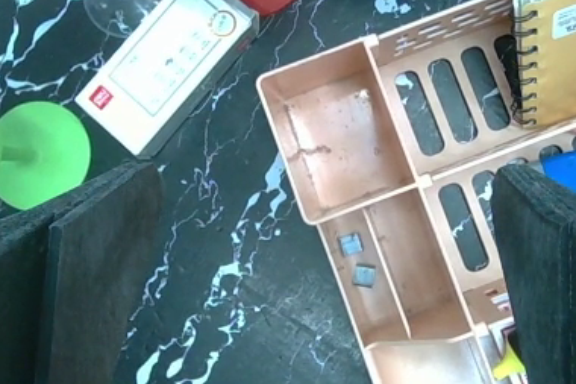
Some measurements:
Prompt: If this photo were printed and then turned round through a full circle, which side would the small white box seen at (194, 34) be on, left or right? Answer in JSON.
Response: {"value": "left"}

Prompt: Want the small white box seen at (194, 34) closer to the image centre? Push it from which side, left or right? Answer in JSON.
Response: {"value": "left"}

